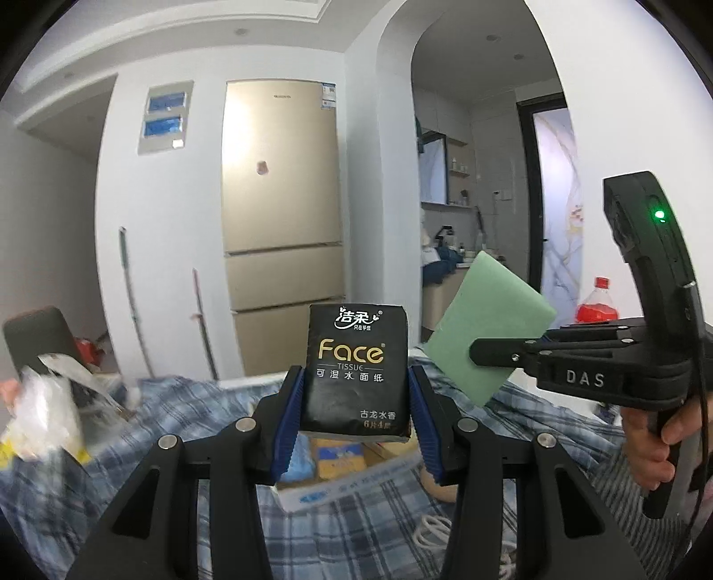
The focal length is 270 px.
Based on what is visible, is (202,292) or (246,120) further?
(202,292)

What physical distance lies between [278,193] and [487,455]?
1.17m

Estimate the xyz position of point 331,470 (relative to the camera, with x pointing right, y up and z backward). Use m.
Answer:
(-0.028, -0.190, -0.266)

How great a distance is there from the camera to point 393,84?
3.951ft

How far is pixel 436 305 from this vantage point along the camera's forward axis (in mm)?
1605

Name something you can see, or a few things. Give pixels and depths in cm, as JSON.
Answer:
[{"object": "beige fridge", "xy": [281, 201], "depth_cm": 106.9}, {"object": "box", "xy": [312, 491], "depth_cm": 22.2}]

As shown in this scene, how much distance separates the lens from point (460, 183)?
80.01 inches

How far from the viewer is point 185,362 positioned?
146.7 cm

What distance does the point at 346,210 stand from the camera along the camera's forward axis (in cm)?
173.4

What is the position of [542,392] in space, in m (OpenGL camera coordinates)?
(0.349, -0.172, -0.408)

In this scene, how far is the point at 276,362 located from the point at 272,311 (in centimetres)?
24.4

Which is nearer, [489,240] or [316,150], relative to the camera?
[316,150]

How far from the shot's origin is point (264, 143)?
3.211ft

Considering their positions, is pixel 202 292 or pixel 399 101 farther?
pixel 202 292

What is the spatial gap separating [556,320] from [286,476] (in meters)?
2.09

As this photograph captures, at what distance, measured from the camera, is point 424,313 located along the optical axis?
168.6 centimetres

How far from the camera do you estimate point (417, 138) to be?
4.413 ft

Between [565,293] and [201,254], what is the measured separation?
2415 mm
